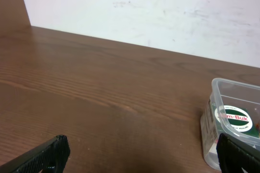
- Is the separation between the container @ 215,103 and the tool tip below 0.3 meters? Write 1 for yes and 0 for no.
= 1
